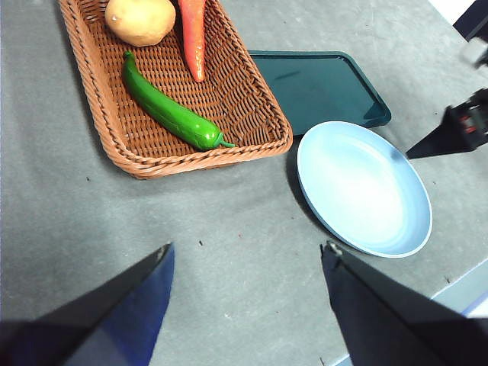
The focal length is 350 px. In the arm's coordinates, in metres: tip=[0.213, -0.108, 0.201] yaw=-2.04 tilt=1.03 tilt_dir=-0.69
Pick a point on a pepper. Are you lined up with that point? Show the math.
Pepper: at (169, 113)
Spot straight below the gripper: (167, 351)
Offset right in the picture ~ -0.036 m
Offset up in the picture ~ 0.216 m
Picture right, in the arm's axes = (cos(yaw), sin(yaw)) = (cos(-2.04), sin(-2.04)) = (-0.452, -0.892)
Picture up, in the arm's axes = (-sin(yaw), cos(yaw)) = (0.892, -0.452)
Move = offset right * picture right + offset up * picture up = -0.036 * (-0.452, -0.892) + 0.216 * (0.892, -0.452) = (0.209, -0.066) m
New position = tip + move = (0.213, -0.108) + (0.209, -0.066) = (0.422, -0.174) m
Length of the move = sqrt(0.209**2 + (-0.066)**2) = 0.219 m
Lined up (within 0.02 m)? 0.219 >= 0.02, so no
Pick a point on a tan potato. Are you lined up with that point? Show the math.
Tan potato: at (140, 19)
Spot straight below the gripper: (167, 351)
Offset right in the picture ~ -0.085 m
Offset up in the picture ~ 0.318 m
Picture right, in the arm's axes = (cos(yaw), sin(yaw)) = (cos(-2.04), sin(-2.04)) = (-0.452, -0.892)
Picture up, in the arm's axes = (-sin(yaw), cos(yaw)) = (0.892, -0.452)
Move = offset right * picture right + offset up * picture up = -0.085 * (-0.452, -0.892) + 0.318 * (0.892, -0.452) = (0.322, -0.068) m
New position = tip + move = (0.213, -0.108) + (0.322, -0.068) = (0.535, -0.176) m
Length of the move = sqrt(0.322**2 + (-0.068)**2) = 0.329 m
Lined up (within 0.02 m)? 0.329 >= 0.02, so no
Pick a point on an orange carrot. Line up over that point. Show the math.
Orange carrot: at (193, 34)
Spot straight below the gripper: (167, 351)
Offset right in the picture ~ -0.026 m (measured parallel to the ground, though from here the point appears right of the landing spot)
Offset up in the picture ~ 0.343 m
Picture right, in the arm's axes = (cos(yaw), sin(yaw)) = (cos(-2.04), sin(-2.04)) = (-0.452, -0.892)
Picture up, in the arm's axes = (-sin(yaw), cos(yaw)) = (0.892, -0.452)
Move = offset right * picture right + offset up * picture up = -0.026 * (-0.452, -0.892) + 0.343 * (0.892, -0.452) = (0.318, -0.132) m
New position = tip + move = (0.213, -0.108) + (0.318, -0.132) = (0.531, -0.240) m
Length of the move = sqrt(0.318**2 + (-0.132)**2) = 0.344 m
Lined up before moving (within 0.02 m)? 0.344 >= 0.02, so no
